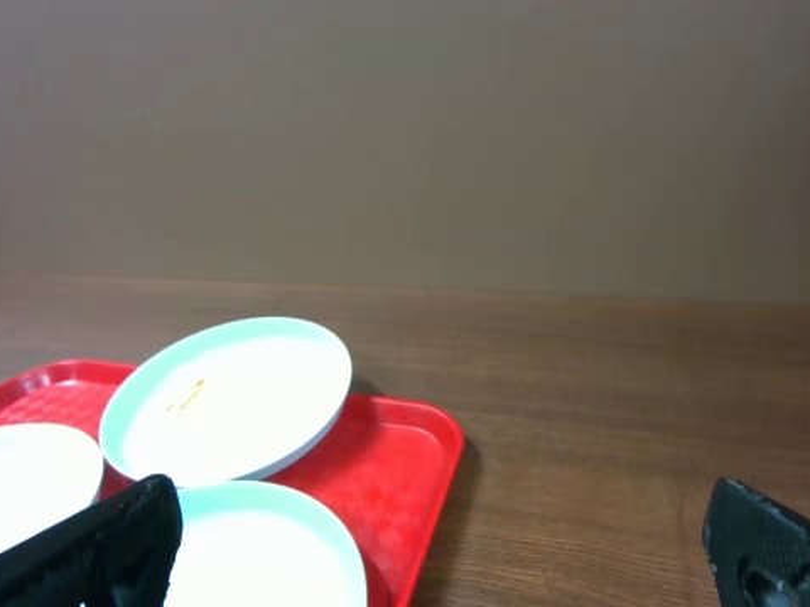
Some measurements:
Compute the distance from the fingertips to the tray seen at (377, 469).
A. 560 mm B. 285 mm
B
